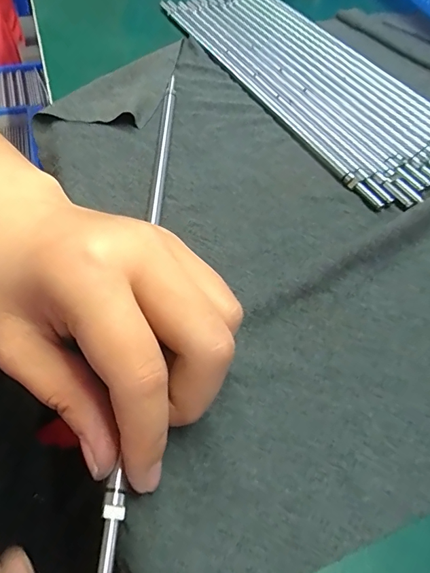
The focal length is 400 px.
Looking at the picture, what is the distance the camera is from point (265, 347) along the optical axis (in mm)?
181

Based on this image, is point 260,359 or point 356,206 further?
point 356,206

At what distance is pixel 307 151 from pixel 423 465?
0.574 ft

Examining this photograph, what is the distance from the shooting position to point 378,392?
0.177 m

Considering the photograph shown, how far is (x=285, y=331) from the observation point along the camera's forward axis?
0.185m

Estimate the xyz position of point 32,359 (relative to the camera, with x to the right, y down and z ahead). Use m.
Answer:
(-0.064, 0.025, 0.139)

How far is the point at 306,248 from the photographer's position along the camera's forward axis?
21.5cm

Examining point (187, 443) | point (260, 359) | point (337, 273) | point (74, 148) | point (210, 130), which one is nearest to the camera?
point (187, 443)

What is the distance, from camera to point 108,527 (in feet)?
0.442

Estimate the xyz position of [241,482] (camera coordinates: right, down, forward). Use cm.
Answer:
(0.8, 6.6, 15.3)

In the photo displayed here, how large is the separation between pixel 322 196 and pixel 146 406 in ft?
0.538

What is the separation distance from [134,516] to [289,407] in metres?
0.067

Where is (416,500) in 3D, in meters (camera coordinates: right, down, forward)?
(0.067, 0.070, 0.158)

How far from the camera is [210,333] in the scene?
12.9cm

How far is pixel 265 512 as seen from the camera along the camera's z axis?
0.149 meters

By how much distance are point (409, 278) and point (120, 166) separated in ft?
0.540

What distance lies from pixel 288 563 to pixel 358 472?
0.126ft

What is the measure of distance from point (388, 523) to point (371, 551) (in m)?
0.011

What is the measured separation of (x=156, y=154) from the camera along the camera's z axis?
235mm

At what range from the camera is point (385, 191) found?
239mm

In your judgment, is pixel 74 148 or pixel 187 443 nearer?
pixel 187 443

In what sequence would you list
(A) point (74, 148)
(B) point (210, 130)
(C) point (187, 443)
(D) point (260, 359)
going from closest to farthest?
(C) point (187, 443) → (D) point (260, 359) → (A) point (74, 148) → (B) point (210, 130)
